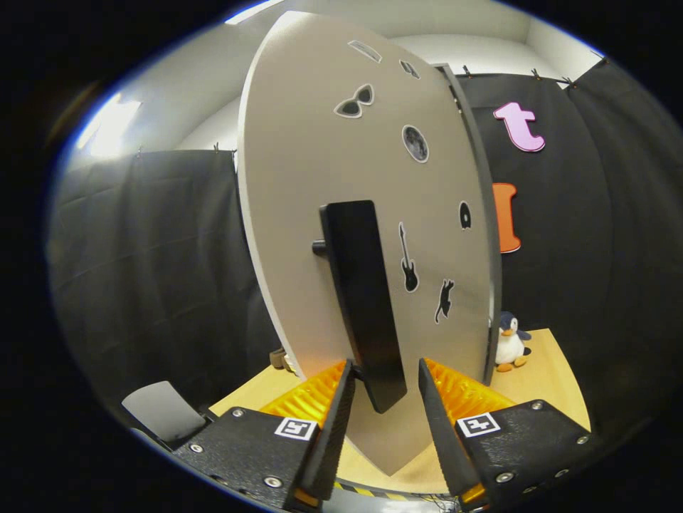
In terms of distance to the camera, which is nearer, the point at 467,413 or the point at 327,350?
the point at 467,413

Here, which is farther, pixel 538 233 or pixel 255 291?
pixel 255 291

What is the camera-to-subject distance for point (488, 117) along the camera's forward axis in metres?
0.59

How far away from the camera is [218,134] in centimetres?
131.6

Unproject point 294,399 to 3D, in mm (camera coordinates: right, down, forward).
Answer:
(-26, 77, 91)

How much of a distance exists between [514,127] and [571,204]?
1.251 feet

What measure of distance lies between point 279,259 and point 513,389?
67.7 cm

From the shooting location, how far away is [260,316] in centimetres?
116.4

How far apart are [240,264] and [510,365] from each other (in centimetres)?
126.6

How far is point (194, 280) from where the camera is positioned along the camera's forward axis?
3.148ft

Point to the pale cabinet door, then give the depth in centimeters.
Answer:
[318, 179], 13.1 centimeters

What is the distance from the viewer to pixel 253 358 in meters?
1.09

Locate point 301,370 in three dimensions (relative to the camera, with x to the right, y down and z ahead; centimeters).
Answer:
(-2.6, 7.5, 12.0)

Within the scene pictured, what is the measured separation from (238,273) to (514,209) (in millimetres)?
1274

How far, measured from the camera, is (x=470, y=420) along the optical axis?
0.06 meters

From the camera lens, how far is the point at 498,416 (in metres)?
0.05

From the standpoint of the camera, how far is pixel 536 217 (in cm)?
59.3

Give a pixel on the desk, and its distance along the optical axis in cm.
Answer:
[554, 377], 33.9 cm

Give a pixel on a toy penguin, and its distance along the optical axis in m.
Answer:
[509, 343], 0.497 m

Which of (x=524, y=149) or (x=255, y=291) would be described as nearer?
(x=524, y=149)

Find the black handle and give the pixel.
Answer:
[364,303]
